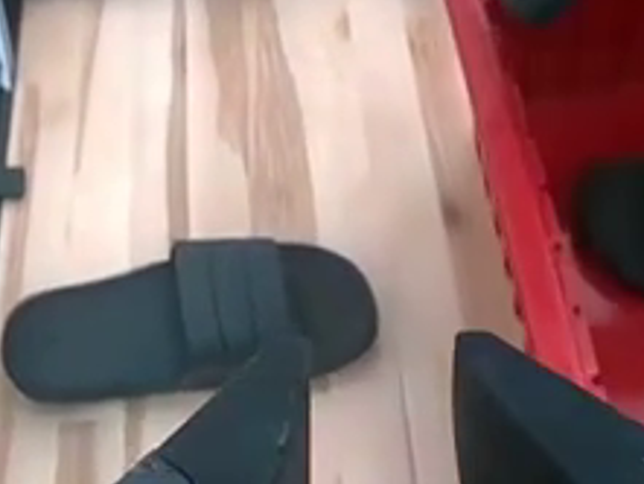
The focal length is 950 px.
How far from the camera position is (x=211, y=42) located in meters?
0.770

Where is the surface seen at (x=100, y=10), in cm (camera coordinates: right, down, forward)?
(-19.1, -20.0, 80.2)

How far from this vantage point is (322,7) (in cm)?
77.7

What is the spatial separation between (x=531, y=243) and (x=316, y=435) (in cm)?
23.4

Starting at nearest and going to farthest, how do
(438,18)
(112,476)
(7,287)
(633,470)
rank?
(633,470)
(112,476)
(7,287)
(438,18)

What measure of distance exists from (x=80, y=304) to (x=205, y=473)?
0.568 meters

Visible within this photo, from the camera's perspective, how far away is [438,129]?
2.298ft

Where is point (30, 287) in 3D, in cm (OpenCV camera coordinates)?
(-20.6, 3.1, 66.3)

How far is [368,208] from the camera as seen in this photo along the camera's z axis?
0.670m

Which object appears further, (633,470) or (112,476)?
(112,476)

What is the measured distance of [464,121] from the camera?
2.301 feet

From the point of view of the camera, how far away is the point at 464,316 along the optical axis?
2.033 feet

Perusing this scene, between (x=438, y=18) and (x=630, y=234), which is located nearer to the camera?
(x=630, y=234)

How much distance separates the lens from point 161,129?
72.7 cm

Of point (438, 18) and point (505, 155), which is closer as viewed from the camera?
point (505, 155)

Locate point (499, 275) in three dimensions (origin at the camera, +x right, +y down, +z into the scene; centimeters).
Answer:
(11.7, 2.2, 63.3)

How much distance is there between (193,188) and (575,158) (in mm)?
273

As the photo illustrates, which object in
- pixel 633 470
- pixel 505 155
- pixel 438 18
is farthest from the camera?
pixel 438 18

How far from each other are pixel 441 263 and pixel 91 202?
0.854ft

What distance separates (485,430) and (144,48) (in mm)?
722

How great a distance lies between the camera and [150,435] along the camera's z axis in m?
0.597

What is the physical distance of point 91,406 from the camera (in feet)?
2.004

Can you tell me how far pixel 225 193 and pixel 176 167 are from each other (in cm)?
4.8
